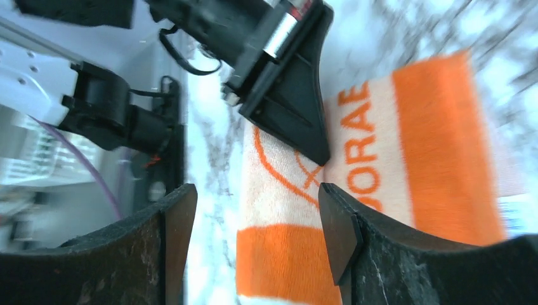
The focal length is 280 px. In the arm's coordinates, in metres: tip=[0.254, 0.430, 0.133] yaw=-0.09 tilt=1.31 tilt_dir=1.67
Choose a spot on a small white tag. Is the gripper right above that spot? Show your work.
Small white tag: pixel (518, 209)
Going straight down, the gripper lands at: (341, 215)
Gap right in the image ≈ 0.118 m
Gap up in the image ≈ -0.008 m (measured in the arm's xy plane; from this camera angle, the point appears above the landing spot)
Image right, in the arm's axes = (cos(yaw), sin(yaw)) = (cos(-0.09), sin(-0.09)) = (0.996, -0.090)
Image up, in the arm's axes = (-sin(yaw), cos(yaw)) = (0.090, 0.996)
Move = gap right × image right + gap up × image up = 0.118 × (0.996, -0.090) + (-0.008) × (0.090, 0.996) = (0.117, -0.019) m
Target = tip + move = (0.254, 0.430) + (0.117, -0.019) = (0.371, 0.411) m
Length of the move = √(0.117² + (-0.019)²) = 0.119 m
Lined up (within 0.02 m)? 0.119 ≥ 0.02, so no
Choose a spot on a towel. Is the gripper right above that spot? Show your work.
Towel: pixel (415, 162)
Going straight down, the gripper lands at: (341, 215)
Gap right in the image ≈ 0.067 m
Gap up in the image ≈ 0.031 m
Image right, in the arm's axes = (cos(yaw), sin(yaw)) = (cos(-0.09), sin(-0.09)) = (0.996, -0.090)
Image up, in the arm's axes = (-sin(yaw), cos(yaw)) = (0.090, 0.996)
Move = gap right × image right + gap up × image up = 0.067 × (0.996, -0.090) + 0.031 × (0.090, 0.996) = (0.070, 0.025) m
Target = tip + move = (0.254, 0.430) + (0.070, 0.025) = (0.324, 0.455) m
Length of the move = √(0.070² + 0.025²) = 0.074 m
Lined up (within 0.02 m)? 0.074 ≥ 0.02, so no
